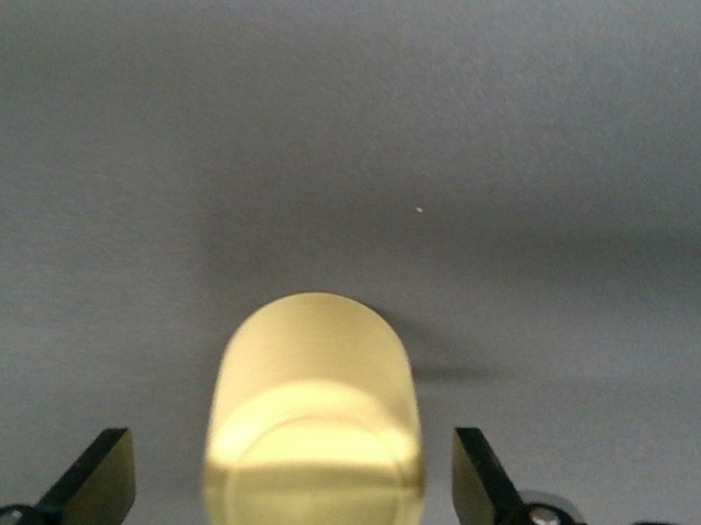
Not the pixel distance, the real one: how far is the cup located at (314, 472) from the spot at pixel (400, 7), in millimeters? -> It's about 166 millimeters.
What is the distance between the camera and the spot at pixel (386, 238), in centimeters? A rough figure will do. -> It's 21 centimeters away.
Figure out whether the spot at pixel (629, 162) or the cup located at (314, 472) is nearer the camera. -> The cup located at (314, 472) is in front.
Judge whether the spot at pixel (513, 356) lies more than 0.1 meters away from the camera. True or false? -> True.
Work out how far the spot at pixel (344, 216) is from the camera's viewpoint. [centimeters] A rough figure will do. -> Depth: 21 centimeters.
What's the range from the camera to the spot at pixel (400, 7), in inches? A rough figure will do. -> It's about 8 inches away.
